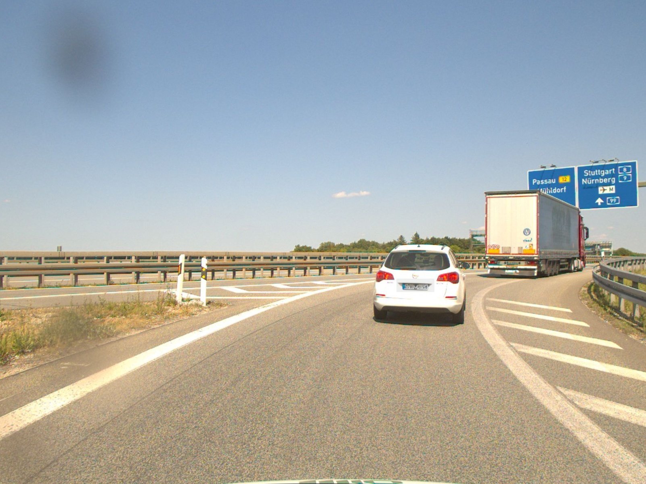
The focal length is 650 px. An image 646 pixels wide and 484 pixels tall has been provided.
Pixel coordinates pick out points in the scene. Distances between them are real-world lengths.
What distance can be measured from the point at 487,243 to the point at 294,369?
2539 cm

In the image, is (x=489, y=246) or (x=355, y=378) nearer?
(x=355, y=378)

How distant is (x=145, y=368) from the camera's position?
759cm

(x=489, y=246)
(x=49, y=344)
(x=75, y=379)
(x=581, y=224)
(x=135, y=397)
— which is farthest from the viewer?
(x=581, y=224)

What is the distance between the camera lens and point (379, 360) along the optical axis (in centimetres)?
869

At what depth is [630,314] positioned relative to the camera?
51.1ft

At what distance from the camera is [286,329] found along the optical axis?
11.2 metres

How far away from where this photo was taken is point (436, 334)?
36.9ft

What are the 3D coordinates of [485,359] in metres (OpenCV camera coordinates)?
(2.22, 1.53, 8.90)

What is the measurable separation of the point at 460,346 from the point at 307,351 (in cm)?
250

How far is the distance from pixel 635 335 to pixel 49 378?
395 inches

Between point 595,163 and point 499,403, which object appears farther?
point 595,163

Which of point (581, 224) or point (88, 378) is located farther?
point (581, 224)

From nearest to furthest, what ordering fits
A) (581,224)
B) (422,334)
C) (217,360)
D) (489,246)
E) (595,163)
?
(217,360)
(422,334)
(489,246)
(581,224)
(595,163)

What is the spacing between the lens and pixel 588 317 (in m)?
14.6

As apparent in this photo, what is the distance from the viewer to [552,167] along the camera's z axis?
6423 centimetres

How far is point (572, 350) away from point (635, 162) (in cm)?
5667

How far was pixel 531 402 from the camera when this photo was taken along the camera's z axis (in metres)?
6.50

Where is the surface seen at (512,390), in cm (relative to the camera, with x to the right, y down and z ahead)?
(204, 152, 704)

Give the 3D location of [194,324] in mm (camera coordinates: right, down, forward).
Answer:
(-2272, 1393, 11510)

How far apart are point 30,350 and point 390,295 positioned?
611 cm

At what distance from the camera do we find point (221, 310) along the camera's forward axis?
14007mm

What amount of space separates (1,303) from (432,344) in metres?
9.51
